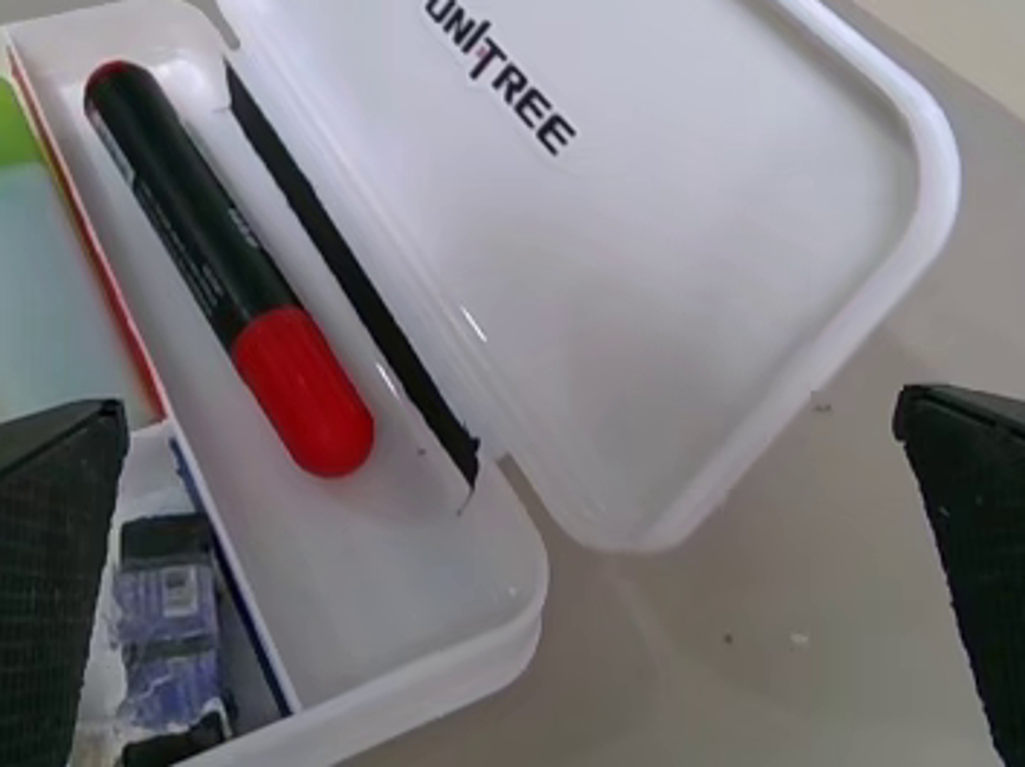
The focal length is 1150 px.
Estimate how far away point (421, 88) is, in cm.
25.5
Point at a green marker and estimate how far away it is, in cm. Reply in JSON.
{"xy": [10, 244], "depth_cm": 25.8}
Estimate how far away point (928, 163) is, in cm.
16.0
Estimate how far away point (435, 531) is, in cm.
22.2
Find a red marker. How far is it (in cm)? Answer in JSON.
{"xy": [224, 261], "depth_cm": 25.3}
